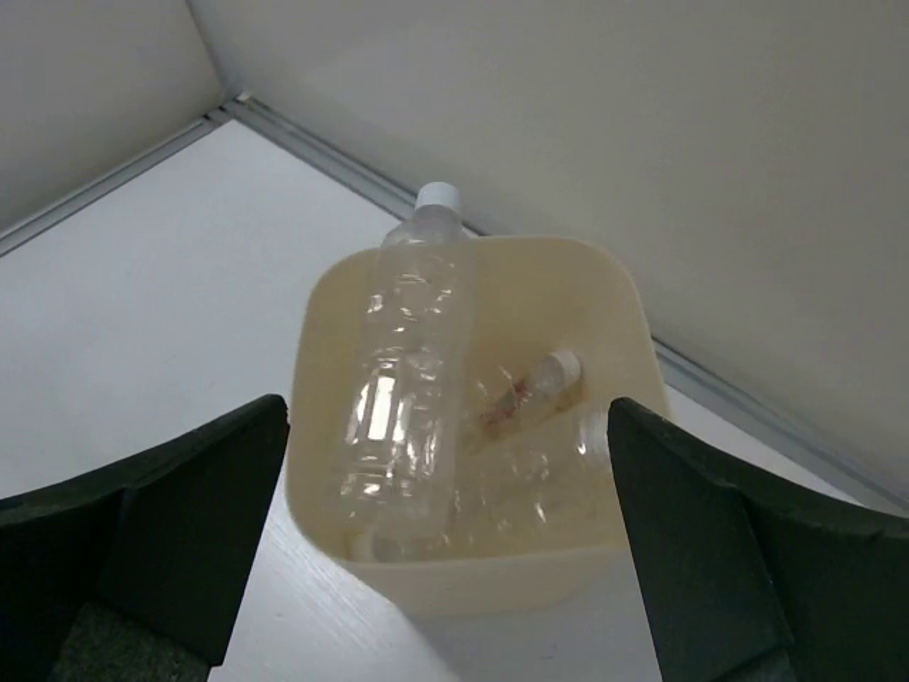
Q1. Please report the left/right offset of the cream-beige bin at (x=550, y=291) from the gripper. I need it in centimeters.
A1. It's 6 cm right.

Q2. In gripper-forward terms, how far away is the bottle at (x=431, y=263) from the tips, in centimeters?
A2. 19 cm.

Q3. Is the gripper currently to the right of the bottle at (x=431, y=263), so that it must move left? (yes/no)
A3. yes

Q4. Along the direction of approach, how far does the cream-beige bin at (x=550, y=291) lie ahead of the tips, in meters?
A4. Something like 0.20 m.

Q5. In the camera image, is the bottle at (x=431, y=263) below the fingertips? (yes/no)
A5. No.

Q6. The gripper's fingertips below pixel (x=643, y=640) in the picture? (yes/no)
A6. No.

